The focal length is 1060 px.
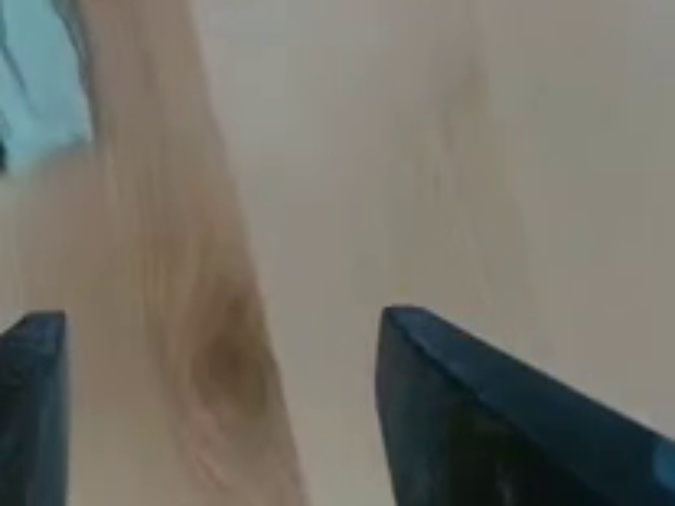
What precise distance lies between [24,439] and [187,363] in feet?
0.326

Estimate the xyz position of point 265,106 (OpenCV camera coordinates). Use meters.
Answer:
(-0.012, -0.024, 0.174)

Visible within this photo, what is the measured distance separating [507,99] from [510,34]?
11 mm

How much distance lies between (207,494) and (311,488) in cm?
1.7

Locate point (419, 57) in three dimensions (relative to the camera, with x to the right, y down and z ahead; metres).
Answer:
(0.013, -0.032, 0.177)

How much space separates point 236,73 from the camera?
6.82 inches

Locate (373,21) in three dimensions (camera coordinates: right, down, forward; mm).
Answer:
(5, -38, 175)

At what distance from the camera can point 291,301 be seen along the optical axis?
0.582 feet

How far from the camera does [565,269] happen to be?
182mm

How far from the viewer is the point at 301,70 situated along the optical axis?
174 mm

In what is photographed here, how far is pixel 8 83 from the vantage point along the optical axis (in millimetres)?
159

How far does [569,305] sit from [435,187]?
1.14 inches

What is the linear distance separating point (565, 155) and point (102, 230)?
0.252 ft

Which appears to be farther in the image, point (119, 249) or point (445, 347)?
point (119, 249)

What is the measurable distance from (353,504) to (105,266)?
0.057m

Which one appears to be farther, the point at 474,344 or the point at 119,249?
the point at 119,249

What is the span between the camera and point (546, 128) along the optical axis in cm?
18.0

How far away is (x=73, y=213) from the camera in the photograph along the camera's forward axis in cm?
17.2

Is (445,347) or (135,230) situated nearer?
(445,347)

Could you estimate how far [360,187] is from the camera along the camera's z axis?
177mm

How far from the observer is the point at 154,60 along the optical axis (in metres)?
0.171
